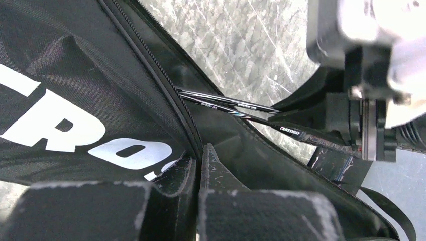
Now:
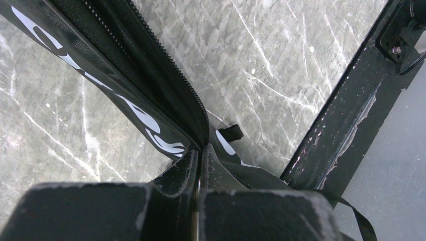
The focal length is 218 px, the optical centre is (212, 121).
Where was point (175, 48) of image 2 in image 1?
[206, 57]
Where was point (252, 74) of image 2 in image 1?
[275, 80]
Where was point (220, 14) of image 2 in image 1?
[246, 25]
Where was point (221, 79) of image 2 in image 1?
[247, 85]
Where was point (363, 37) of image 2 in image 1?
hidden
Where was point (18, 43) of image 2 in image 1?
hidden
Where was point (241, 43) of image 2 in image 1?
[265, 52]
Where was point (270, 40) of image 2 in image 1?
[290, 48]
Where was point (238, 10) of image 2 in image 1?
[262, 22]
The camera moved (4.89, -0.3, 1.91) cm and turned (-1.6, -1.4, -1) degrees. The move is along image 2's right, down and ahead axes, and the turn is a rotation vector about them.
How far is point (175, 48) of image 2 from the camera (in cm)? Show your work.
Same point in image 1: (206, 57)
Lens distortion: small
Corrected for the turn = (206, 57) rotated by (1.6, 1.4, 1) degrees = (212, 50)
Disparity in x = 212 - 175 = 37 px
Pixels from centre = 212 - 212 = 0 px
Depth = (focal length · move right - pixels from centre · move ahead) / disparity = (218 · 4.89 - 0 · 1.91) / 37 = (1066.02 - 0) / 37 = 1066.02 / 37 = 28.8 cm
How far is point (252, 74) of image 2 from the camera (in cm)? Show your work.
Same point in image 1: (275, 80)
Lens distortion: small
Corrected for the turn = (275, 80) rotated by (1.6, 1.4, 1) degrees = (282, 75)
Disparity in x = 282 - 252 = 30 px
Pixels from centre = 282 - 212 = 70 px
Depth = (focal length · move right - pixels from centre · move ahead) / disparity = (218 · 4.89 - 70 · 1.91) / 30 = (1066.02 - 133.7) / 30 = 932.32 / 30 = 31.1 cm
